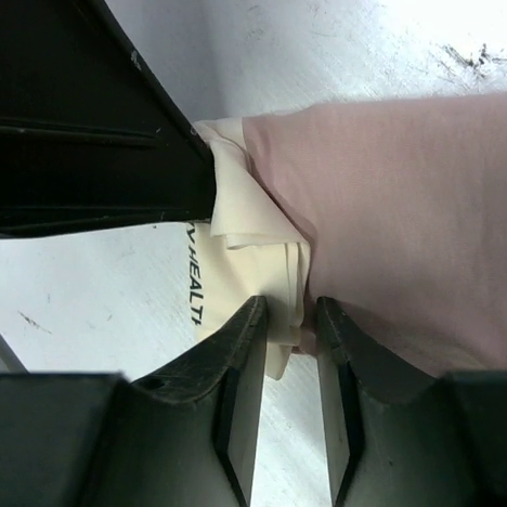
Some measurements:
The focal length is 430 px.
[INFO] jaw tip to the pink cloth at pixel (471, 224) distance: 6.6 centimeters
